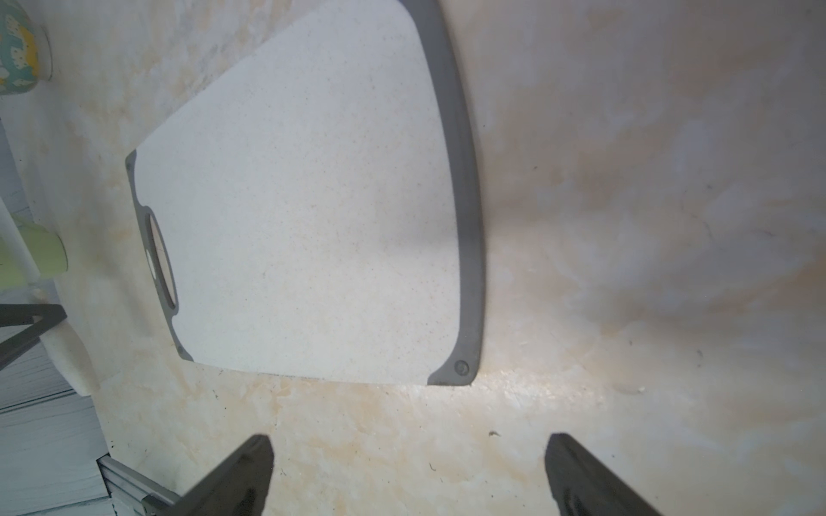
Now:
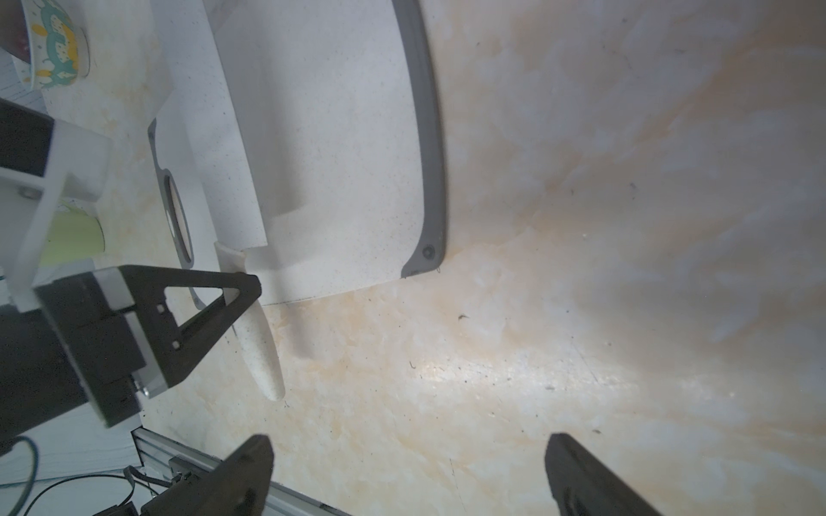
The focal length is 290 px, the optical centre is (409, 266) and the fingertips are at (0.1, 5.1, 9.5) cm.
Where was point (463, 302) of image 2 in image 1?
[496, 420]
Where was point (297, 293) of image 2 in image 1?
[302, 370]
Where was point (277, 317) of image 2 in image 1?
[276, 386]
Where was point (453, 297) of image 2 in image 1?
[484, 413]
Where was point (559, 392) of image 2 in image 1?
out of view
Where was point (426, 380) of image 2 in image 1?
[447, 485]
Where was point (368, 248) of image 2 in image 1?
[390, 346]
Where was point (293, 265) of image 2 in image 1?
[299, 341]
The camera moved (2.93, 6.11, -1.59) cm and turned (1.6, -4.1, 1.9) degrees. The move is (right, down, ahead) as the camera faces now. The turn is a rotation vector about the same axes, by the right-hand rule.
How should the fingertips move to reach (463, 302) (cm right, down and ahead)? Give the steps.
In image 1: (496, 420)
Lens distortion: small
Without the rotation = (496, 420) rotated by (-1.6, 4.1, -1.9) degrees = (526, 431)
Shift in y = 431 - 302 = 129 px
Pixels from centre = 431 - 266 = 165 px
Depth = (focal length * move down - pixels from centre * move ahead) / shift = (290 * 6.11 - 165 * (-1.59)) / 129 = (1771.9 - (-262.35)) / 129 = 2034.25 / 129 = 15.8 cm
Right of the camera: about 3.0 cm
Down from the camera: about 1.8 cm
Offset = (right, down, depth) - fingertips = (3.0, 1.8, 15.8) - (0.1, 5.1, 9.5) = (2.9, -3.3, 6.3) cm
Between the fingers? no
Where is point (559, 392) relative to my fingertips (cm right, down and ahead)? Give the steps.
In image 1: out of view, so can't triangulate
Depth: about 14.8 cm
Right of the camera: about 7.7 cm
Down from the camera: about 6.0 cm
Offset = (right, down, depth) - fingertips = (7.7, 6.0, 14.8) - (0.1, 5.1, 9.5) = (7.6, 0.9, 5.3) cm
Between the fingers? no
